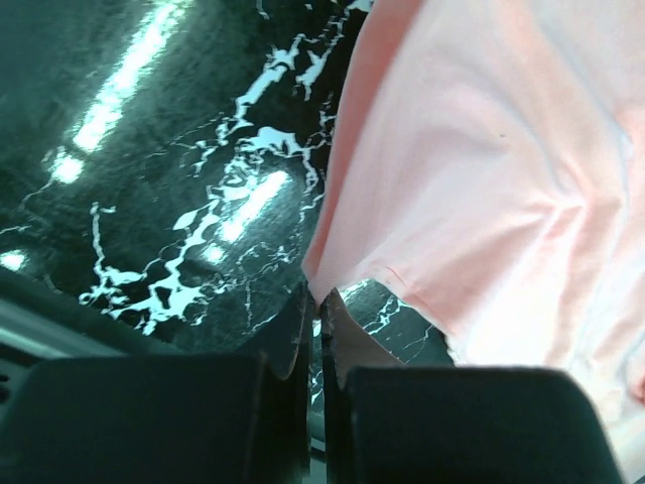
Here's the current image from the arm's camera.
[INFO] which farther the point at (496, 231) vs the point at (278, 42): the point at (496, 231)
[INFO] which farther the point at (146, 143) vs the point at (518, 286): the point at (518, 286)
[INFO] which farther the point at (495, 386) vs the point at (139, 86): the point at (139, 86)
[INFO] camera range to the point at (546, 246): 27.7 centimetres
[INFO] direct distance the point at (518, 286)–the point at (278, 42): 23.6 centimetres
